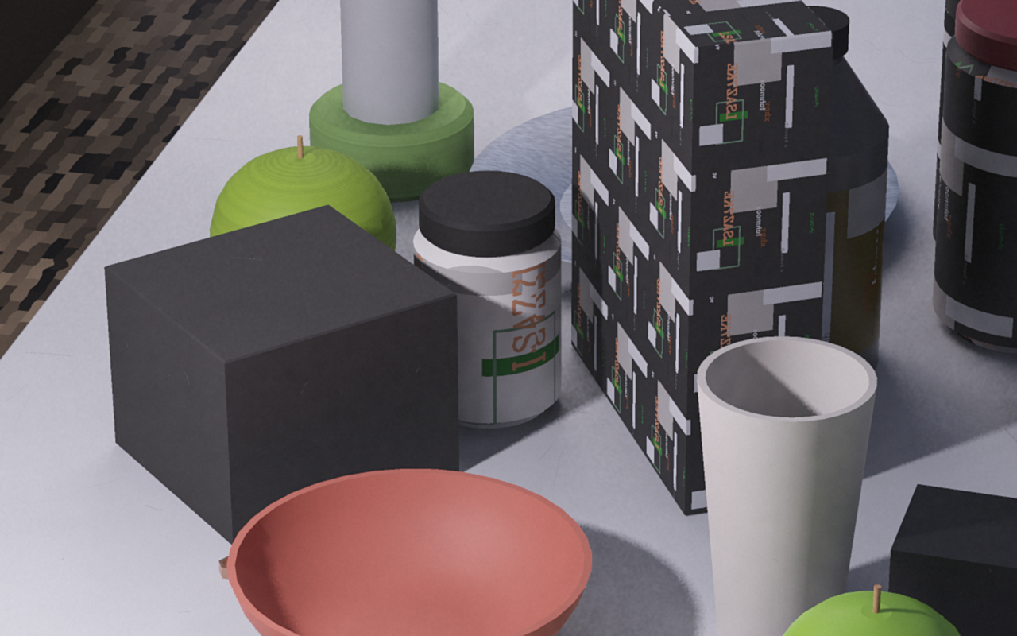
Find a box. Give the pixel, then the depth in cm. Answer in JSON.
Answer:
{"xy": [693, 201], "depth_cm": 138.2}

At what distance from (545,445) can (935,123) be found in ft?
1.255

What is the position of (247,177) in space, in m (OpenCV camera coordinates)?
(-0.115, -0.062, 1.571)

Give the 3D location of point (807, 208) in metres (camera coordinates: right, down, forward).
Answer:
(0.117, -0.043, 1.398)

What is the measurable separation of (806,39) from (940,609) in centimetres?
22.2

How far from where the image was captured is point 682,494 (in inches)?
56.87

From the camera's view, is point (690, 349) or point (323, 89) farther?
point (323, 89)

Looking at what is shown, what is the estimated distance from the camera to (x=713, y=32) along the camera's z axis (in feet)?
4.481

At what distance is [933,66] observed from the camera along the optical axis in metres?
1.854

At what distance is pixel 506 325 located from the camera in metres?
1.485

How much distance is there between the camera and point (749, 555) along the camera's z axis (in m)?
1.326

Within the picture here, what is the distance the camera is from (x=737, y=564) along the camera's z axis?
4.369 ft

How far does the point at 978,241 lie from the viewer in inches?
60.97

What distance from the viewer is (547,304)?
149.3 cm

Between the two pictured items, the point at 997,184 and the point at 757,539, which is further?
the point at 997,184

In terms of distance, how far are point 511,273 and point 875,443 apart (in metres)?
0.170

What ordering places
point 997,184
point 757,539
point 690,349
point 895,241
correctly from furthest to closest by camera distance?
1. point 895,241
2. point 997,184
3. point 690,349
4. point 757,539

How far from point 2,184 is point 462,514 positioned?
182.3 centimetres
